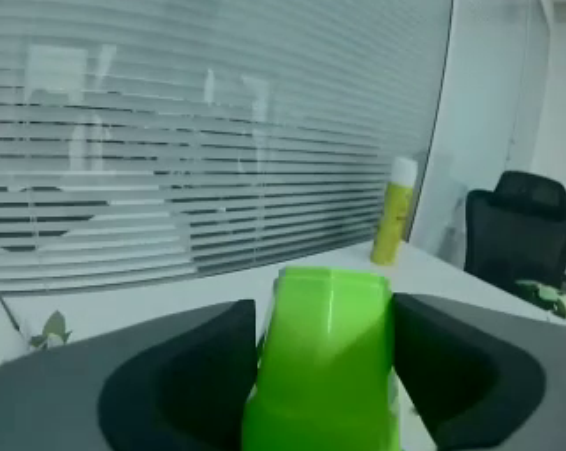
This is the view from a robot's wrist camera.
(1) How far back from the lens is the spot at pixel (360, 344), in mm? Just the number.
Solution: 86
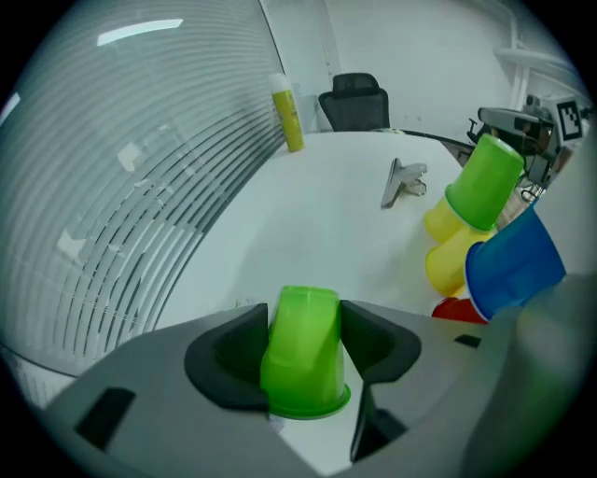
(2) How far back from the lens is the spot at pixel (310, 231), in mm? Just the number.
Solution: 222
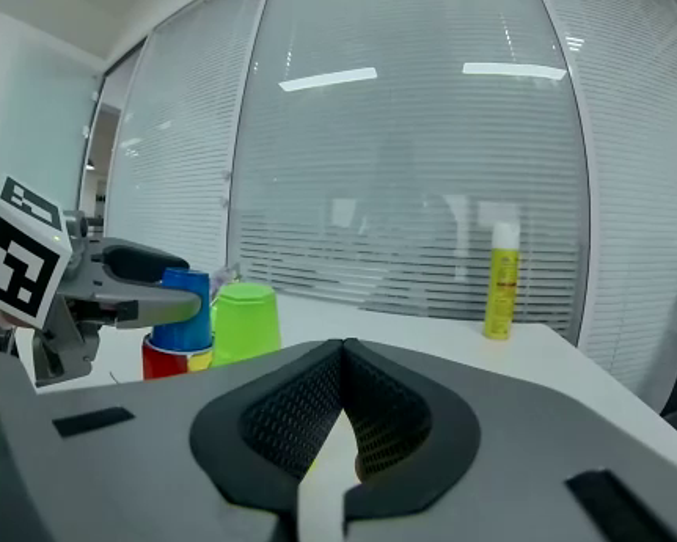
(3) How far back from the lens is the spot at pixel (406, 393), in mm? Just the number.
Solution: 70
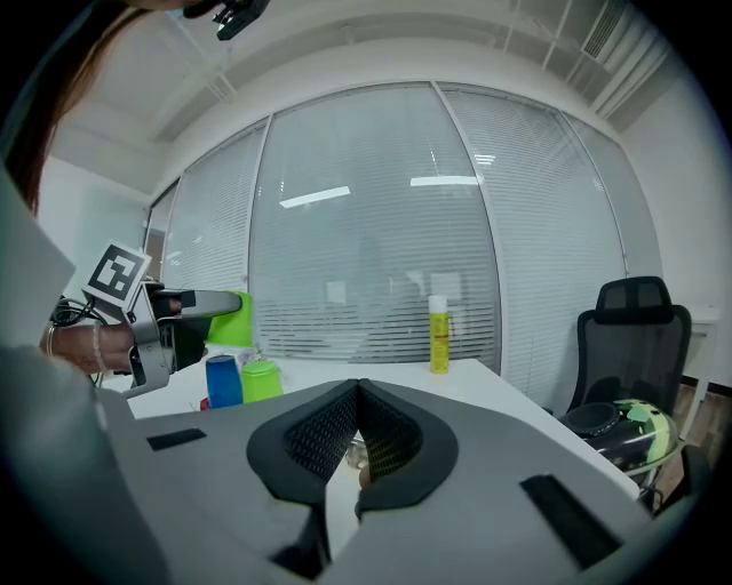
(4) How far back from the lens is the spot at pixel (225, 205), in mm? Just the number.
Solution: 802
